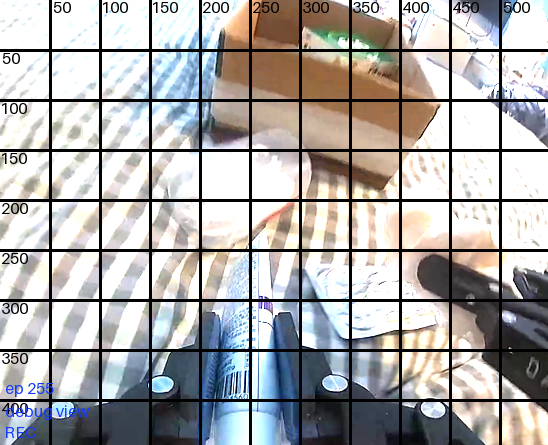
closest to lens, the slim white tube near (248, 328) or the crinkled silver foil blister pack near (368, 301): the slim white tube
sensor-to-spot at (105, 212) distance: 18 cm
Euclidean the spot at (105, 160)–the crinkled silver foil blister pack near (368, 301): 20 cm
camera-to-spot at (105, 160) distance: 21 cm
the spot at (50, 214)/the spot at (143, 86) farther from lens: the spot at (143, 86)
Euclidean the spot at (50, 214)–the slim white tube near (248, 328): 15 cm
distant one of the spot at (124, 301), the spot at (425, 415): the spot at (124, 301)
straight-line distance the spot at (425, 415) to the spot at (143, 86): 32 cm
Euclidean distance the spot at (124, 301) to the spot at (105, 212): 6 cm
